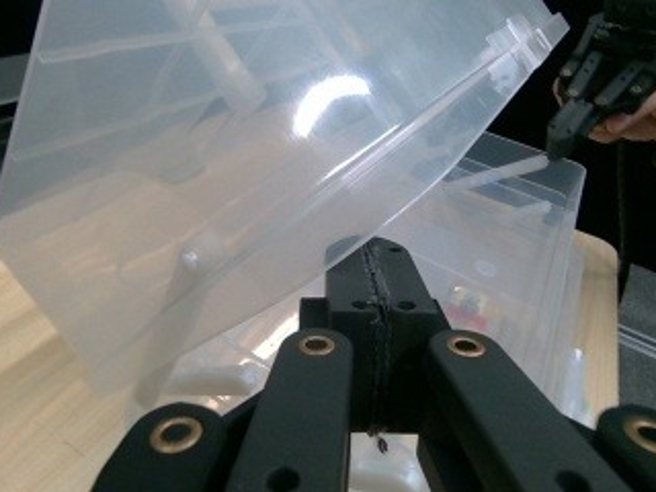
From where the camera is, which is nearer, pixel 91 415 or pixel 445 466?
pixel 445 466

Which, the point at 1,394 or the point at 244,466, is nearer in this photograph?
the point at 244,466

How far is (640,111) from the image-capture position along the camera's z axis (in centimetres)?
32.6

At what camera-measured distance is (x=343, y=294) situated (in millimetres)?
88

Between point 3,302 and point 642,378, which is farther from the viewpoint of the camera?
point 642,378

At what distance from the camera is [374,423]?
8.3 cm

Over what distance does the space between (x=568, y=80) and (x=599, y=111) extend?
0.039m

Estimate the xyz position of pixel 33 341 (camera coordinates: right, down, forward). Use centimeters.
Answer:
(-22.4, 7.3, 33.4)

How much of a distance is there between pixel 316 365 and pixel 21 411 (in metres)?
0.315

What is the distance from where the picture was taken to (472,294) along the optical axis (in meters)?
0.421

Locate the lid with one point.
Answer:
[226,154]

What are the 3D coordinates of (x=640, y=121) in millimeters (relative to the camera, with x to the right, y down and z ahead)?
(273, -108, 388)

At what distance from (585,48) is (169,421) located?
38.9 cm

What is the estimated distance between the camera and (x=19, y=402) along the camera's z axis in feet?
0.969

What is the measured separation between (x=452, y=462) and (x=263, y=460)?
35mm

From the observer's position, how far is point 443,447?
74 mm

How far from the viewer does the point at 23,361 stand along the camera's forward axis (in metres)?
0.320

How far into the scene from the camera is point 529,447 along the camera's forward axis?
5.2 cm
